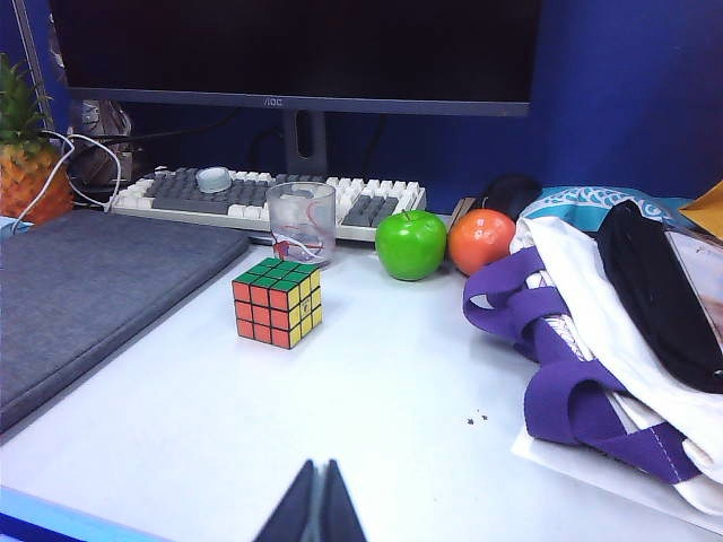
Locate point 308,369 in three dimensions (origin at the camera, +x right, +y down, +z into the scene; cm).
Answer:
(-4.9, 8.3, 42.5)

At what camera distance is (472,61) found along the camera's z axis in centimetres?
56.6

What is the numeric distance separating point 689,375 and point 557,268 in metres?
0.13

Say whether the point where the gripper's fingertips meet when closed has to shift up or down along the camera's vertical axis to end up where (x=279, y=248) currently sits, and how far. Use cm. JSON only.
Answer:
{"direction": "up", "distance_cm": 6.0}

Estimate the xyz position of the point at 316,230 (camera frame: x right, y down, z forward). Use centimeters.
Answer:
(-5.8, -4.3, 57.7)

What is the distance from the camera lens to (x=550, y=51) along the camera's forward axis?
65.2 centimetres

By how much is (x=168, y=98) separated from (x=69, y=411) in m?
0.45

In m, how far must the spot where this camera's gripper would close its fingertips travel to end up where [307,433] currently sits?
0.27

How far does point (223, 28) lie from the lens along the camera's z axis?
62.5 centimetres

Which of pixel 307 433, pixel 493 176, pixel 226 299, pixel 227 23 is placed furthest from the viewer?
pixel 493 176

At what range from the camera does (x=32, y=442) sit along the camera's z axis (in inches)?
13.73

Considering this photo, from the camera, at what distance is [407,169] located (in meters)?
0.77

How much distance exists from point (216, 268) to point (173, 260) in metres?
0.05

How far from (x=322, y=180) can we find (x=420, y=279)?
10.40 inches

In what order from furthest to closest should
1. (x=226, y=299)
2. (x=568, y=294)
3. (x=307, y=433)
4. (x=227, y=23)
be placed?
(x=227, y=23), (x=226, y=299), (x=568, y=294), (x=307, y=433)

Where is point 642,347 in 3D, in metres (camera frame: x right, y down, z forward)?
(0.198, 0.056, 0.374)

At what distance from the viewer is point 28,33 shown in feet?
2.56

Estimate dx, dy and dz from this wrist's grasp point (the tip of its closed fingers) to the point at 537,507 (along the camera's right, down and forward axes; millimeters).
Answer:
(107, 101, 204)

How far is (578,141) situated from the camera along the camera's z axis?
2.259ft

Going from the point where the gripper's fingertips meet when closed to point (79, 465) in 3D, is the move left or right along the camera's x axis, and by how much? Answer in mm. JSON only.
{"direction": "left", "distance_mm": 175}

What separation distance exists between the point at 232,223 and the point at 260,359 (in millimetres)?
291

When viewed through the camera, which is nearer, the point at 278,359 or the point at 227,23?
the point at 278,359

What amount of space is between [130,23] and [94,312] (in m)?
0.40

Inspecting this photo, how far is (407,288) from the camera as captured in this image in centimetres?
56.2

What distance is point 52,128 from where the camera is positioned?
79.6 cm

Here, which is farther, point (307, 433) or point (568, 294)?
point (568, 294)
